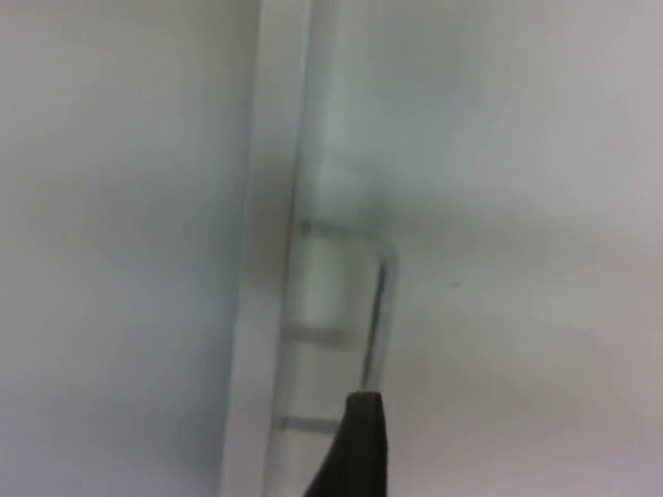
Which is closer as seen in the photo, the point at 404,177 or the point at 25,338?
the point at 404,177

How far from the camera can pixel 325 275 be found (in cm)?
22.7

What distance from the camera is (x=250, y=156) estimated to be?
0.223 meters

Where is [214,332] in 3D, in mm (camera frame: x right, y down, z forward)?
(-46, 28, 241)

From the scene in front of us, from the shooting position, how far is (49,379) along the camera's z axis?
0.258 m

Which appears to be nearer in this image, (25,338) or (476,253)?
(476,253)

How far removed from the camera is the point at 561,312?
21.3 centimetres

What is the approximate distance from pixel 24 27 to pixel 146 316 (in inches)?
4.55

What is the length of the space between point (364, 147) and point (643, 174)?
90 millimetres

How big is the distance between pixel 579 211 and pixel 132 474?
197 mm

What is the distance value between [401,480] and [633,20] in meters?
0.173

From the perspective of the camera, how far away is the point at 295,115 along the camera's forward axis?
220mm

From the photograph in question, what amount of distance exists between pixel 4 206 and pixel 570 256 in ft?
0.691

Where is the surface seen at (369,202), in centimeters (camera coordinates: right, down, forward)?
(1.2, -2.0, 22.0)

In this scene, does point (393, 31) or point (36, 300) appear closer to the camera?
point (393, 31)

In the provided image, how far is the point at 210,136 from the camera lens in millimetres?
229

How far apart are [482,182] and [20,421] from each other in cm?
20.7

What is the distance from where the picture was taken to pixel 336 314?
229 millimetres

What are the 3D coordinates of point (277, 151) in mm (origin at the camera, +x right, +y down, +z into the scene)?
(-21, -38, 224)

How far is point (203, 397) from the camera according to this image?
24.6 centimetres

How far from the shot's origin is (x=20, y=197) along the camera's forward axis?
24.8 cm
